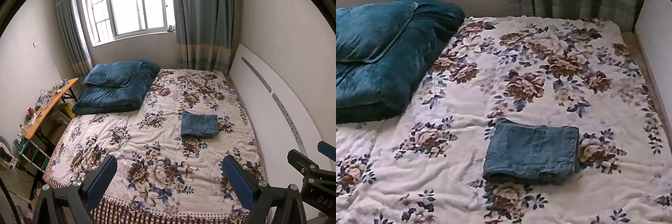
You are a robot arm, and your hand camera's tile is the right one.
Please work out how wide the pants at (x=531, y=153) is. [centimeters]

That'd be about 28.5 cm.

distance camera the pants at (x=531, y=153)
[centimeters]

Roughly 95.5 cm from the viewpoint.

